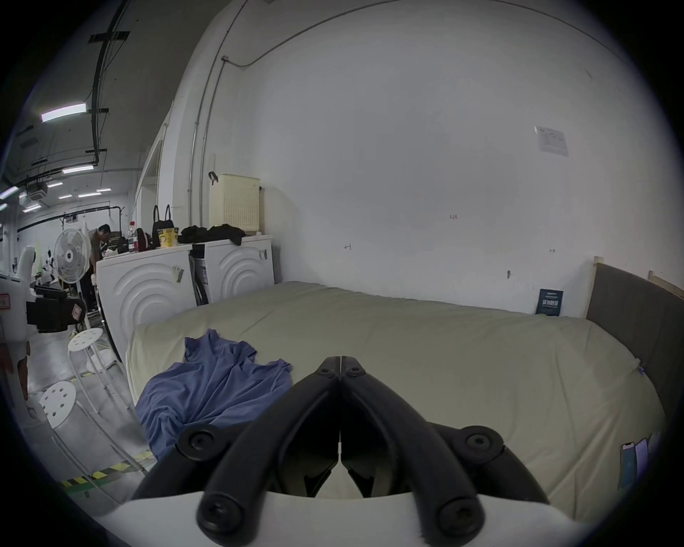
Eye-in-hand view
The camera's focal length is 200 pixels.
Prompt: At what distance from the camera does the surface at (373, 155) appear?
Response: approx. 43.9 in

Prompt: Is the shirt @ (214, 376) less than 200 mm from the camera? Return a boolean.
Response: false

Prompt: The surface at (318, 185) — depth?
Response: approx. 53.0 in

